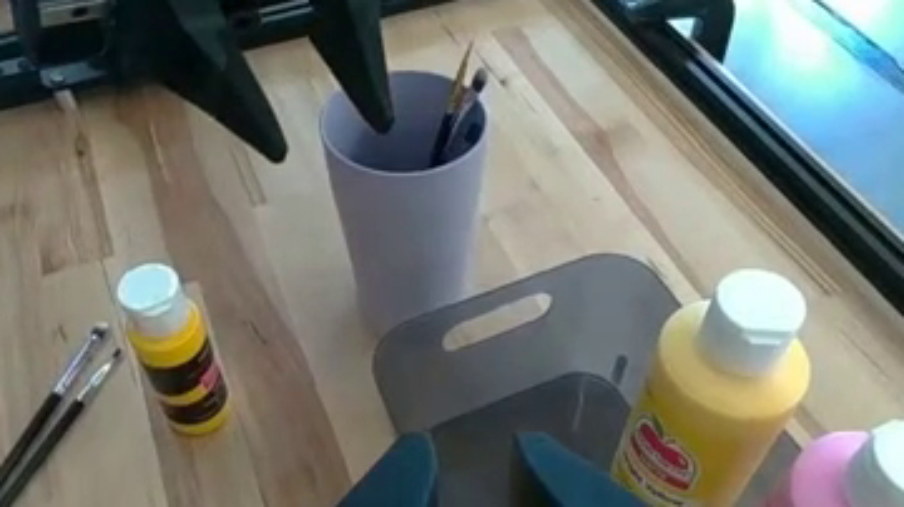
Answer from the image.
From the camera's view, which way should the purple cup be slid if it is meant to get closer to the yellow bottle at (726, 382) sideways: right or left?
right
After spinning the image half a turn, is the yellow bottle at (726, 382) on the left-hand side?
yes
